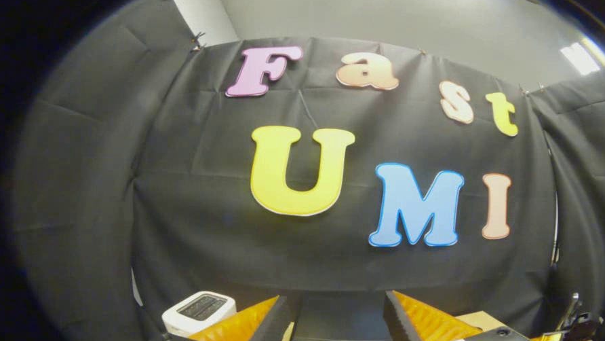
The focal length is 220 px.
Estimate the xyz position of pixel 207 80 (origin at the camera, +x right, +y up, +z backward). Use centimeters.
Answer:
(-43.9, 47.4, -84.1)

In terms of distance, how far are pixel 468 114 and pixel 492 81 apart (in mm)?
396

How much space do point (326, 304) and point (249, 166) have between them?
1.805 feet

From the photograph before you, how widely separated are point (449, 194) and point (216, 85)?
3.481ft

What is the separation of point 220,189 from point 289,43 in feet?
2.628

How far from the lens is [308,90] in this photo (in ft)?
2.578

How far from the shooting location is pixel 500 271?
1.768 feet

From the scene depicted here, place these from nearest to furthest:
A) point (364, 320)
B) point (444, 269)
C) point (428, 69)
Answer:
point (364, 320) < point (444, 269) < point (428, 69)

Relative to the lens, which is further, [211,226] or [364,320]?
[211,226]

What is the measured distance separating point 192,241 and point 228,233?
0.497ft

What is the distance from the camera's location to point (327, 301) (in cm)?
48.7

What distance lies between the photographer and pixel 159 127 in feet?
2.560

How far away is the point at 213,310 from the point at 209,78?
0.988 metres

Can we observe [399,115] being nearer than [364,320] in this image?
No

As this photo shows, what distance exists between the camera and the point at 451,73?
74.1 centimetres

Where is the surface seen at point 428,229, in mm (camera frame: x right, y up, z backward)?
(448, -227, -648)

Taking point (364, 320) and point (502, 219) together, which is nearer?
point (364, 320)

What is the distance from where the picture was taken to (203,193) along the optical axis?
71.5 centimetres

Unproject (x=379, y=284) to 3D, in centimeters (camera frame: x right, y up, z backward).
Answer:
(25.6, -43.5, -60.8)

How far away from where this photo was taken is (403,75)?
76.4cm

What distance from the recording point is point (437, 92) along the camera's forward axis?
726 mm

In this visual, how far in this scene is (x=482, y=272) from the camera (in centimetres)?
55.8

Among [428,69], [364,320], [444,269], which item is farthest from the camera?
[428,69]
